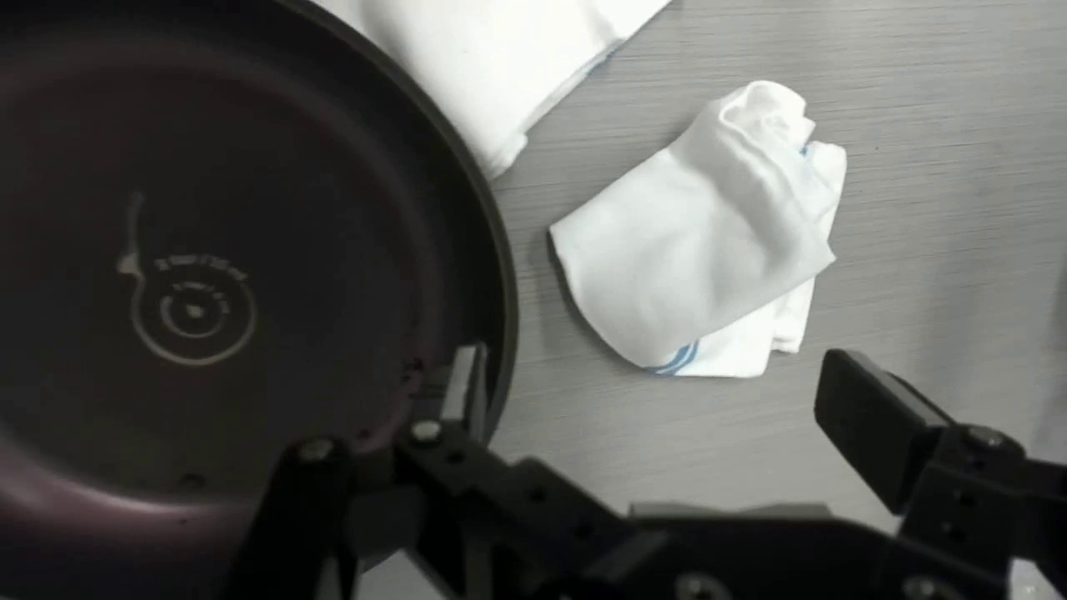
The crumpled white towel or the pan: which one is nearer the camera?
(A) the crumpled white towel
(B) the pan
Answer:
B
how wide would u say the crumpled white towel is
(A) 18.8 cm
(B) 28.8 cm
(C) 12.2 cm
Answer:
A
